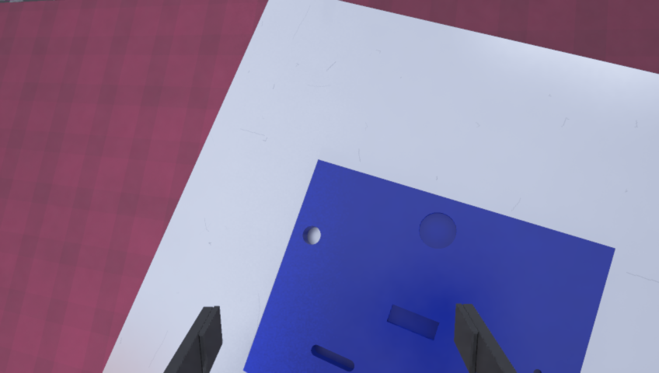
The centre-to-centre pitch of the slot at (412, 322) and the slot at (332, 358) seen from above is 2 inches.
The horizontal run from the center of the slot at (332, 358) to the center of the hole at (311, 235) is 3 inches.
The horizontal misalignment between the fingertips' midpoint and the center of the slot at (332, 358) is 2 inches.
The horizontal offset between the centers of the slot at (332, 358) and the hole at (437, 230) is 4 inches.
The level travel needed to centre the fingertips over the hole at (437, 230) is 2 inches.
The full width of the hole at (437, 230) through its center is 1 inch.
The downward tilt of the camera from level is 71°.
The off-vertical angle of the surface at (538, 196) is 90°.
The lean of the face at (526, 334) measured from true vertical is 90°.
